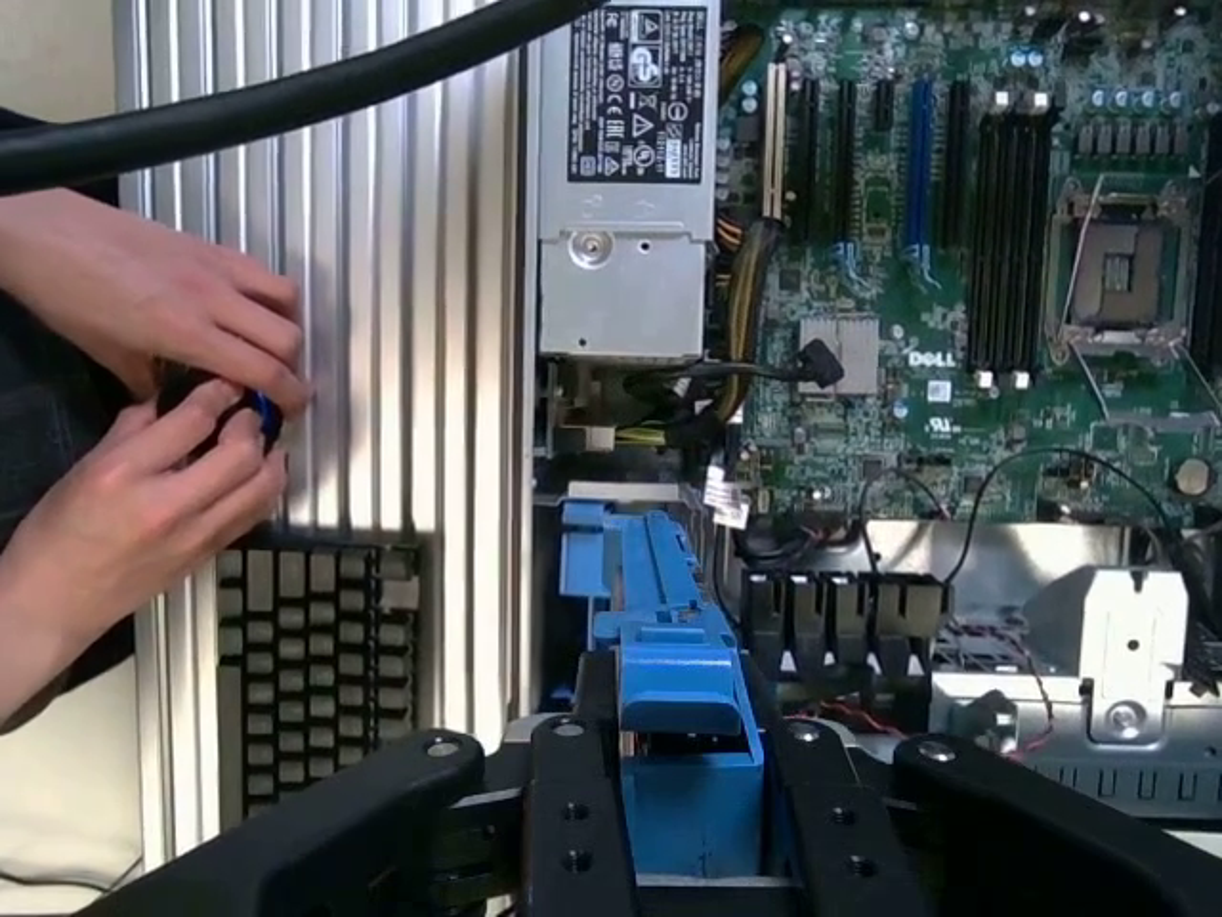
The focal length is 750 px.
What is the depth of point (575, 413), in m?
0.358
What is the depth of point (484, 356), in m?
0.457
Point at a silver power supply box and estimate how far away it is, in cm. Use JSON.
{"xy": [621, 191], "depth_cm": 28.2}
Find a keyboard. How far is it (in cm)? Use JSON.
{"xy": [316, 671], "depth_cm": 44.7}
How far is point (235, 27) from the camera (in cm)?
44.3
